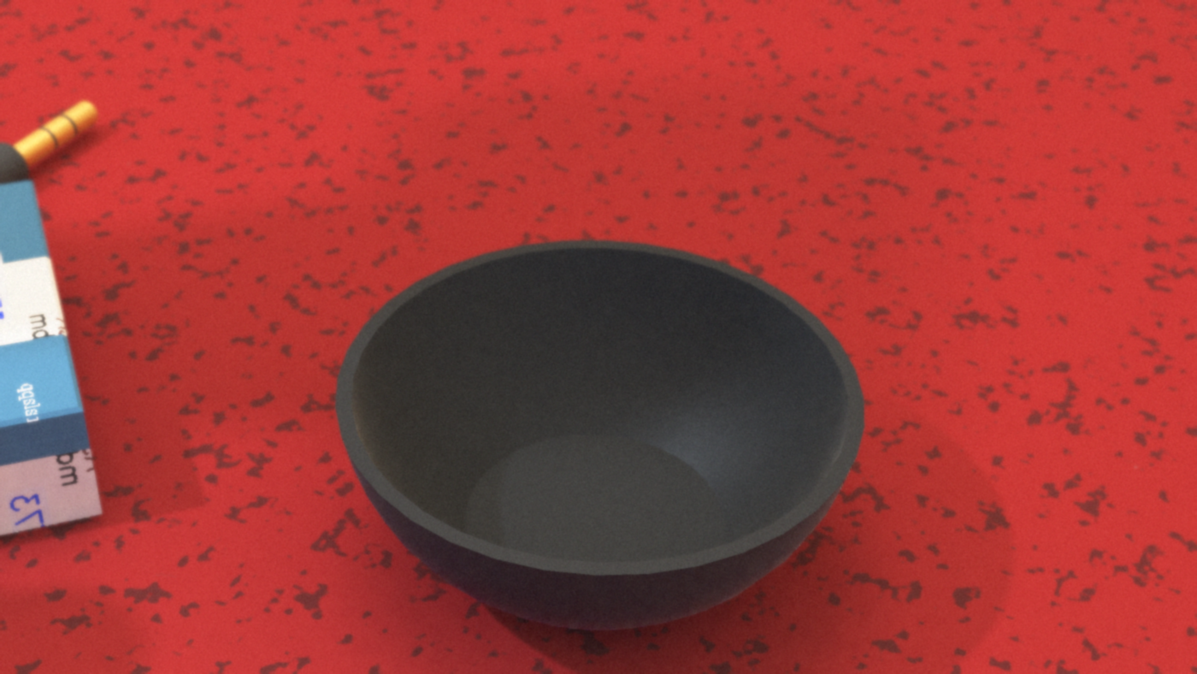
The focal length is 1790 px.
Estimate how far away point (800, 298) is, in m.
0.425
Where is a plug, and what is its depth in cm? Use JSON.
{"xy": [44, 142], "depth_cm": 45.5}
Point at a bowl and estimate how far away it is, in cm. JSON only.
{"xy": [598, 428], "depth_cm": 37.7}
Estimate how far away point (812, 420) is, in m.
0.351
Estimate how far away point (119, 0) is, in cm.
53.4
